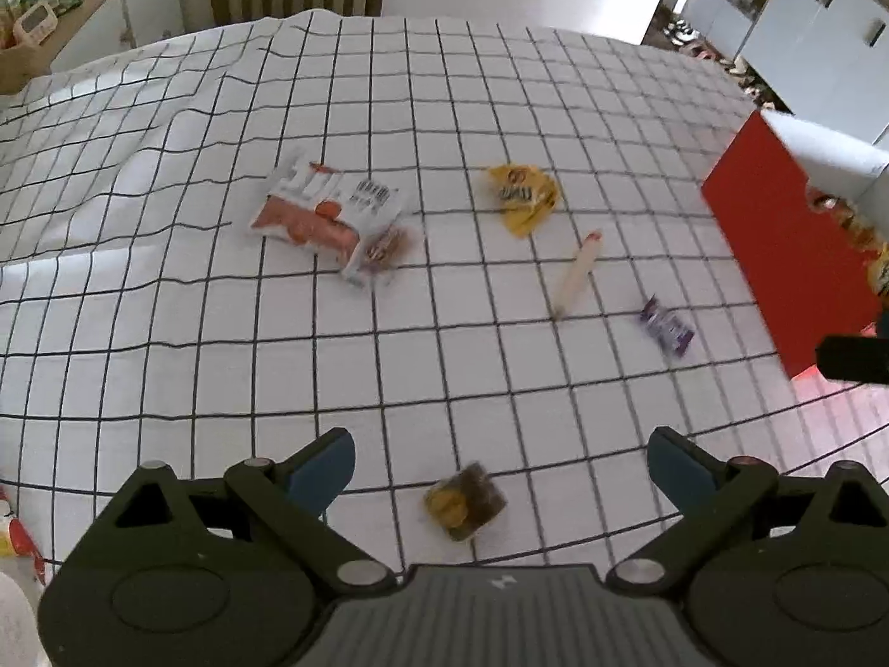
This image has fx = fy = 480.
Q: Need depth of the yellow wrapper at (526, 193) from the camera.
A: Around 32.7 cm
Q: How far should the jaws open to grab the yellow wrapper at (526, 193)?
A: Around 4.4 cm
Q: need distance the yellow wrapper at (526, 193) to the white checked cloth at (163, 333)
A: Around 26.3 cm
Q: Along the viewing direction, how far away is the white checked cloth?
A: Around 24.3 cm
